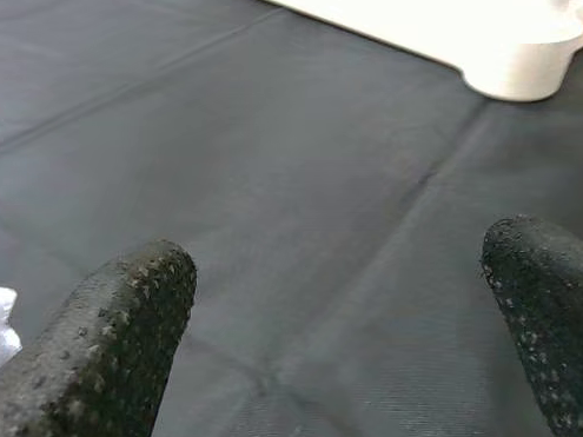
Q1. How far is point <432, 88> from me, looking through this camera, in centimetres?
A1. around 30.2 cm

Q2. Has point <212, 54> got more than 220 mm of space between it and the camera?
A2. yes

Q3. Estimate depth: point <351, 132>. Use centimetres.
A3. around 26.8 cm

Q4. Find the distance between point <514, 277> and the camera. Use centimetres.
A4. around 8.7 cm

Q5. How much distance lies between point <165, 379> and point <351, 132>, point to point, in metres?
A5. around 0.207 m

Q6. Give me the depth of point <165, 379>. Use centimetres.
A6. around 8.5 cm

